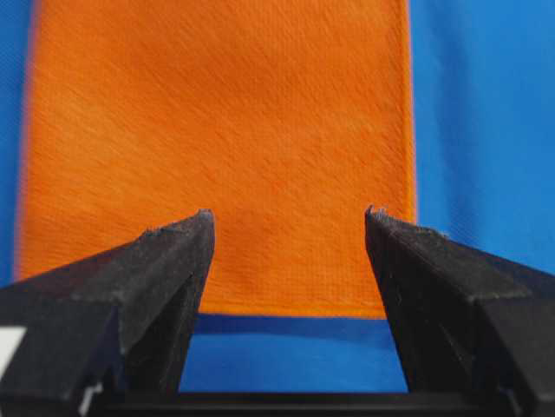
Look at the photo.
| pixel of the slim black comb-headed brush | slim black comb-headed brush not visible |
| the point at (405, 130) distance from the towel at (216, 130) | 7.7 centimetres |
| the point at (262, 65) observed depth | 22.7 centimetres |
